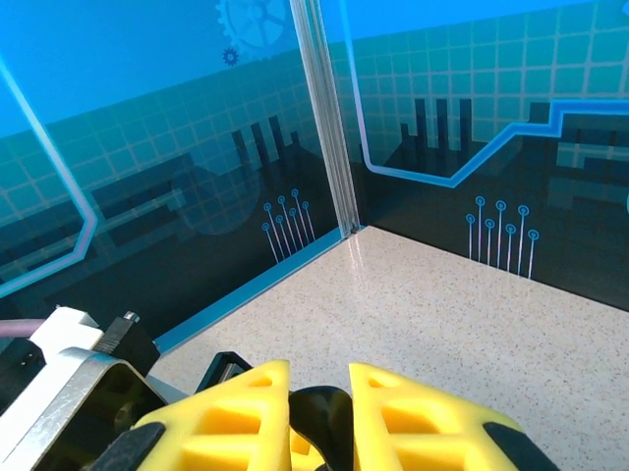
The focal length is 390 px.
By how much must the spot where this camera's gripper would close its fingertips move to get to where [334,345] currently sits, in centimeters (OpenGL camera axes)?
(2.8, -13.5, -51.9)

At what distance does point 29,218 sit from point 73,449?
59.1 cm

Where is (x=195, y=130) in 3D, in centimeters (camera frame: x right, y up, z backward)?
(-21.5, 19.3, -68.3)

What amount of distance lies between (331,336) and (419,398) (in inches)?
22.69

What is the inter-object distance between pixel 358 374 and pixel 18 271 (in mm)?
671

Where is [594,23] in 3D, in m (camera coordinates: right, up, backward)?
(0.317, 0.247, -0.435)

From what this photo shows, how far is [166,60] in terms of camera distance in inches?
24.55

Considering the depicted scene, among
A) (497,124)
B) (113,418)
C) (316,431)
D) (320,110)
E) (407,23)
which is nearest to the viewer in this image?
(316,431)

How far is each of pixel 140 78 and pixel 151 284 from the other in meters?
0.355

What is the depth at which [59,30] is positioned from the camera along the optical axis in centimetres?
53.0

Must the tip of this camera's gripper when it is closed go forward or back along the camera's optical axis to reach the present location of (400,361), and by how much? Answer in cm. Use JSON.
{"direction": "forward", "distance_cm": 46.5}

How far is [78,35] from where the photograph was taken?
545mm

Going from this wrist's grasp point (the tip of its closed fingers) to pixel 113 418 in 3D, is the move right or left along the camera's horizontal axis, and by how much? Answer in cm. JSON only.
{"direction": "left", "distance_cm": 6.3}

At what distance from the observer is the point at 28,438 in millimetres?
101

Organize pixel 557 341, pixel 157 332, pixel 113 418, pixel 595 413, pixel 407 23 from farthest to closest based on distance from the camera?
pixel 157 332 → pixel 407 23 → pixel 557 341 → pixel 595 413 → pixel 113 418

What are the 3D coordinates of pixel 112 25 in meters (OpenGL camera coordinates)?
(-0.302, 0.320, -0.566)

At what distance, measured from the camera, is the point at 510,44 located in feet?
1.676

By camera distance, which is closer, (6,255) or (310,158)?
(6,255)

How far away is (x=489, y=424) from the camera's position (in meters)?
0.062

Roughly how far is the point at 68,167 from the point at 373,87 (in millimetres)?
538

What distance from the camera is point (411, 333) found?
1.969 feet

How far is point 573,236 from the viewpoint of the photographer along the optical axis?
1.838 feet

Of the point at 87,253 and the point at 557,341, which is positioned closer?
the point at 557,341

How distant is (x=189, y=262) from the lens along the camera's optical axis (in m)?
0.743

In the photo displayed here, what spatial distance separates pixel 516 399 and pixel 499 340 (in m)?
0.098

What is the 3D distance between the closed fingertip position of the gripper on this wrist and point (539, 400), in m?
0.485

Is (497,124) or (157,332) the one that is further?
(157,332)
